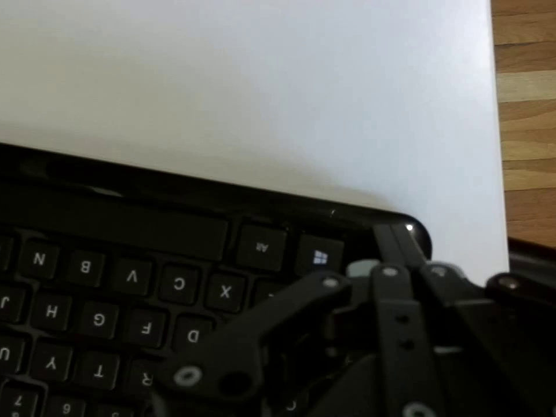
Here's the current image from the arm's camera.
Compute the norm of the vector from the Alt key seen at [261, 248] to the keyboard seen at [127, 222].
5.6 cm
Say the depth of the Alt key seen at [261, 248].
17.4 cm
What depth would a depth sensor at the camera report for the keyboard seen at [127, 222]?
17.8 cm
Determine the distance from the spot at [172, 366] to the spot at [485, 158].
15.8 cm
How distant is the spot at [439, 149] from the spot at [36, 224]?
17.3 cm
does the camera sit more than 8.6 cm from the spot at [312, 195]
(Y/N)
Y
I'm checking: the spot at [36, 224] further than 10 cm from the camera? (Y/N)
Y
